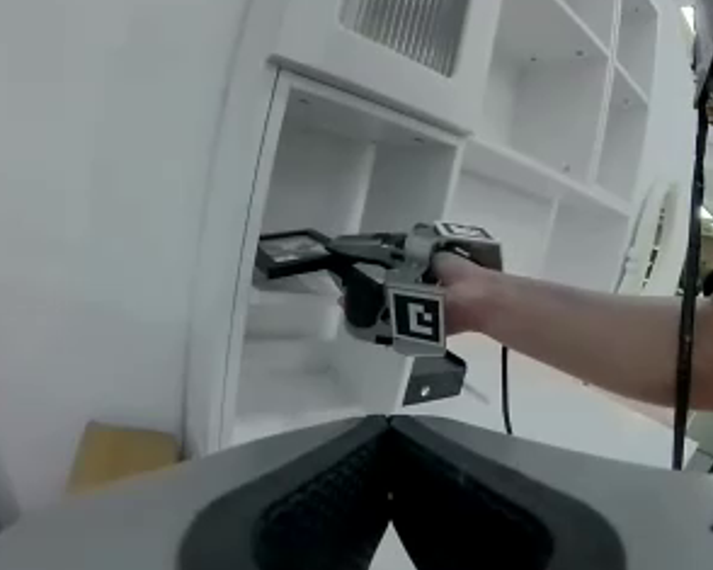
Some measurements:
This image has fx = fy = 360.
- How far does the spot at pixel (127, 100) lie from the point of view of this shot?
a) 469 millimeters
b) 669 millimeters
- a)
- What distance separates the spot at pixel (59, 129) from the camera?
a) 221 millimeters
b) 312 millimeters
c) 441 millimeters
d) 622 millimeters
- c)
- Say the depth of the spot at pixel (229, 479).
a) 22 millimeters
b) 41 millimeters
c) 76 millimeters
- c)
- Which has the larger depth value, the spot at pixel (505, 243) or the spot at pixel (391, 86)?
a) the spot at pixel (505, 243)
b) the spot at pixel (391, 86)
- a)
- How far away does the spot at pixel (653, 258) sit from the point where this was shot?
a) 2239 millimeters
b) 1562 millimeters
c) 3209 millimeters
- b)
- Estimate the camera's range to the spot at pixel (626, 192).
a) 518 millimeters
b) 816 millimeters
- b)
